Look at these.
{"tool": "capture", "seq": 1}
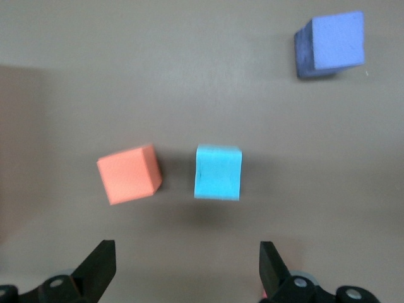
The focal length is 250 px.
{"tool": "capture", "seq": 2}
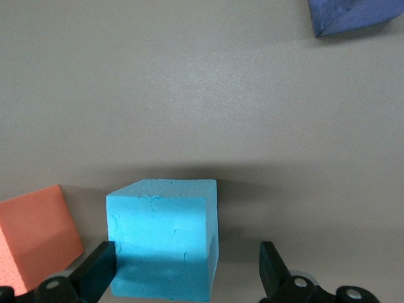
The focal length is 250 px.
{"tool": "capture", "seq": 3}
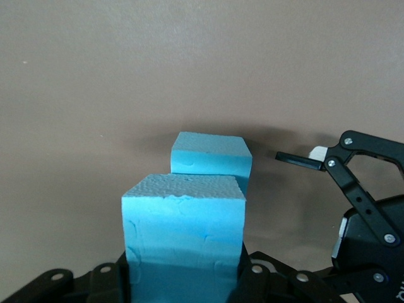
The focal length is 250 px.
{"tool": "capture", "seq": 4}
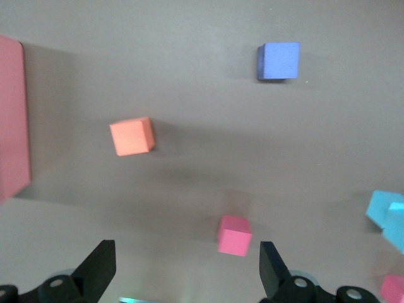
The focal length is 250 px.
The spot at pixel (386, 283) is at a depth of 615 millimetres.
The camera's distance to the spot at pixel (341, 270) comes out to 611 millimetres.
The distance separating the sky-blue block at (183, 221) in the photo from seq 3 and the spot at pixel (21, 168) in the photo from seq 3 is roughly 215 millimetres.
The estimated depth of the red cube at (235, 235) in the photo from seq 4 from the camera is 518 millimetres.
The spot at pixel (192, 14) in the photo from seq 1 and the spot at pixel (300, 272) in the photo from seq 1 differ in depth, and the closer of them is the spot at pixel (192, 14) in the photo from seq 1.
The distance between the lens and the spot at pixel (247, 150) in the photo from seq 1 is 366 millimetres.
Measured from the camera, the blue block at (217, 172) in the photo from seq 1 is 307 millimetres away.
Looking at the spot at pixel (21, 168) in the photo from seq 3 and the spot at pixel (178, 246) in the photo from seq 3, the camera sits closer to the spot at pixel (178, 246) in the photo from seq 3.
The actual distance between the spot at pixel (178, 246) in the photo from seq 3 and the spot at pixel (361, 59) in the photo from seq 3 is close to 217 millimetres.
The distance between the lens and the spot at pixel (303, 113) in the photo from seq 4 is 501 millimetres.
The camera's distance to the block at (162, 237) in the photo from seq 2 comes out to 131 millimetres.
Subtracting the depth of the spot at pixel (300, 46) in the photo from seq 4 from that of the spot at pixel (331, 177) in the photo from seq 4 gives 76 millimetres.
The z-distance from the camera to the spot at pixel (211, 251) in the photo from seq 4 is 601 millimetres.
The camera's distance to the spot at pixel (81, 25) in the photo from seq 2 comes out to 186 millimetres.
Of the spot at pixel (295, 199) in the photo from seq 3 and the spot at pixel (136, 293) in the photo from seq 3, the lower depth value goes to the spot at pixel (136, 293) in the photo from seq 3.
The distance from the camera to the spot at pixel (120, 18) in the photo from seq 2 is 185 millimetres.
